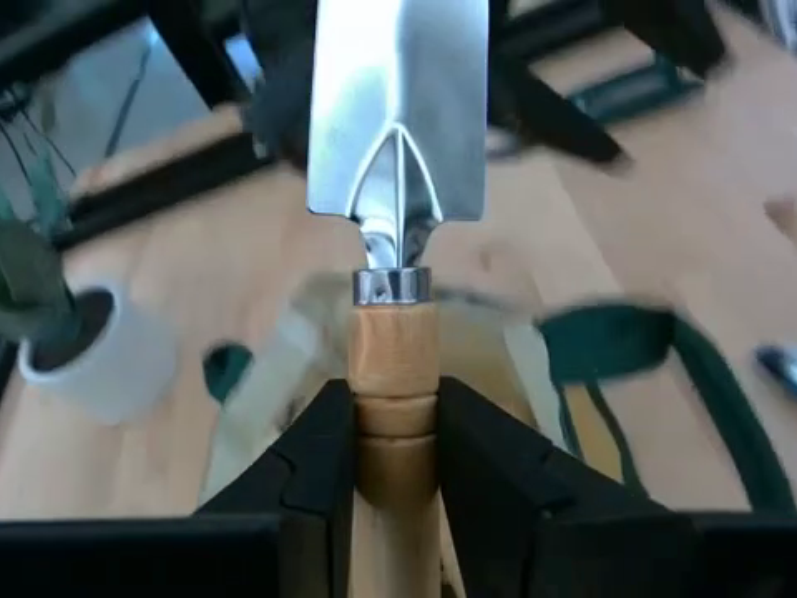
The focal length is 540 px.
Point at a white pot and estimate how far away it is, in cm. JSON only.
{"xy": [117, 379], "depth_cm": 39.6}
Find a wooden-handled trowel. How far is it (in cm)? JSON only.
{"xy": [396, 168], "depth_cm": 10.2}
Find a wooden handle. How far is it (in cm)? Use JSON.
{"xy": [392, 356], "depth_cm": 9.8}
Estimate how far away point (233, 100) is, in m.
0.861
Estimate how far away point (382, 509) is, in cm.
9.8
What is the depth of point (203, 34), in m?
0.791
